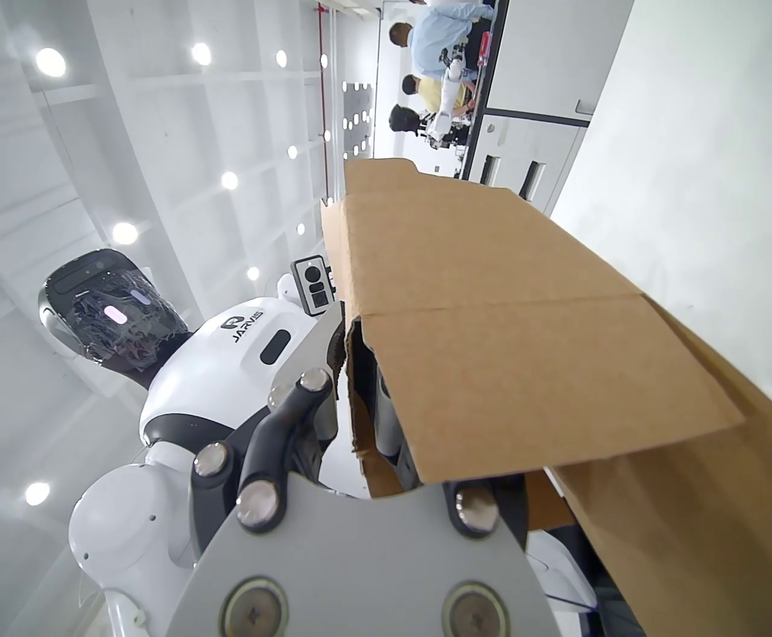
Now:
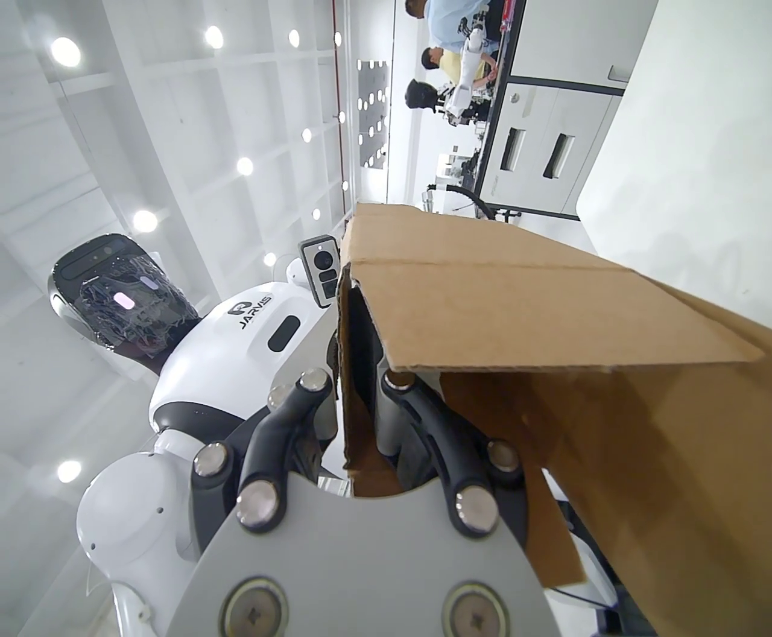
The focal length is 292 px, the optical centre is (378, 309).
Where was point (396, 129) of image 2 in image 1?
[380, 150]
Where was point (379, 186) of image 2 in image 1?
hidden
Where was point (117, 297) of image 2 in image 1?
[107, 310]
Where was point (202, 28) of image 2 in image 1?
[190, 44]
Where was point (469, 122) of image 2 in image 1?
[449, 145]
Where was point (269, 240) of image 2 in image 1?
[253, 254]
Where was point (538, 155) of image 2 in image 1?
[512, 180]
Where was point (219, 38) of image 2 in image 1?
[207, 55]
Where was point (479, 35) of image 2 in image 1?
[458, 66]
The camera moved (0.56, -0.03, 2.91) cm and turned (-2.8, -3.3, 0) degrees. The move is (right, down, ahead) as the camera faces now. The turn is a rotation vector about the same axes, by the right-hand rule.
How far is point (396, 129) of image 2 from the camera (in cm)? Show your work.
Same point in image 1: (380, 150)
Lens distortion: small
Corrected for the turn = (380, 150) rotated by (2.8, 3.3, 0) degrees = (397, 131)
Parallax in y = 131 - 129 = 2 px, too small to triangulate
Estimated depth ≈ 592.6 cm
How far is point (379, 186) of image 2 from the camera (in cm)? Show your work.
Same point in image 1: hidden, so can't triangulate
Estimated depth ≈ 679.4 cm
